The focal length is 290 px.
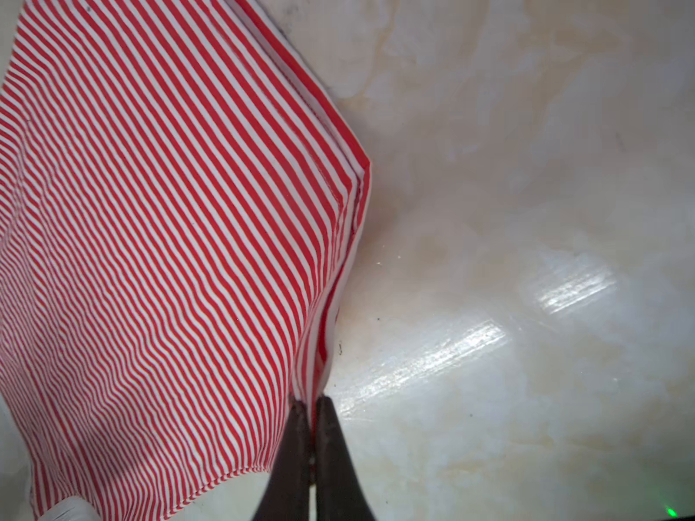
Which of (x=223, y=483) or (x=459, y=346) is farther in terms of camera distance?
(x=223, y=483)

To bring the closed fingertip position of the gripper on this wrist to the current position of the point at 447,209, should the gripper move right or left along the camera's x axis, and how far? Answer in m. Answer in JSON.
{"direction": "right", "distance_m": 0.061}

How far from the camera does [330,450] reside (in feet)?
0.235

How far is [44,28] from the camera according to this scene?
198mm

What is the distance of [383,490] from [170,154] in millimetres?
250

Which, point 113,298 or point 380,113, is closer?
point 380,113

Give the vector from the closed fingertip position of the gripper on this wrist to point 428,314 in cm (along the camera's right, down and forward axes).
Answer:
(5.5, -2.0, 6.8)

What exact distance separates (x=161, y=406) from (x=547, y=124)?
31.7 centimetres

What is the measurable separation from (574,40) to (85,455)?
1.637ft

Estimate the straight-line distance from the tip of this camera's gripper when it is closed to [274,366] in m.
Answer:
0.110

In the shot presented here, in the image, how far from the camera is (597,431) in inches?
6.00

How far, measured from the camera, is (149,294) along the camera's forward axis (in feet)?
0.718

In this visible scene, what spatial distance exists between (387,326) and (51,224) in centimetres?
31.5

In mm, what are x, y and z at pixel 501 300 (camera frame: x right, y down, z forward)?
(73, 18, 153)

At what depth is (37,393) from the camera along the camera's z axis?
0.303m

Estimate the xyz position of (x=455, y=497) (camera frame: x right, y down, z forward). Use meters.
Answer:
(0.060, 0.126, 0.179)

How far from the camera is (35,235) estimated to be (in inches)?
9.94

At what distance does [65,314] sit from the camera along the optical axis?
258mm

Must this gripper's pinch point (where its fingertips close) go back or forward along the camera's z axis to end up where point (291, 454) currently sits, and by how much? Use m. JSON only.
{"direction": "back", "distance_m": 0.025}

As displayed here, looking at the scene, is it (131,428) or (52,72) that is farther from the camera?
(131,428)

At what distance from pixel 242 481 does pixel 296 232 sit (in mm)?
195

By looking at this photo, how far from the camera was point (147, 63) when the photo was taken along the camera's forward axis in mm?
180

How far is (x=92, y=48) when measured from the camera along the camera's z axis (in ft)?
0.629

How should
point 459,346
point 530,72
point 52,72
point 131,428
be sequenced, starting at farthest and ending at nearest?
point 131,428 → point 52,72 → point 459,346 → point 530,72

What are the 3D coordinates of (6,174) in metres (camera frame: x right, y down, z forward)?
(-0.341, -0.080, 0.248)

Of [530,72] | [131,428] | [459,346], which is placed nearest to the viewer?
[530,72]

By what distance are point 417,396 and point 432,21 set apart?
17.9 cm
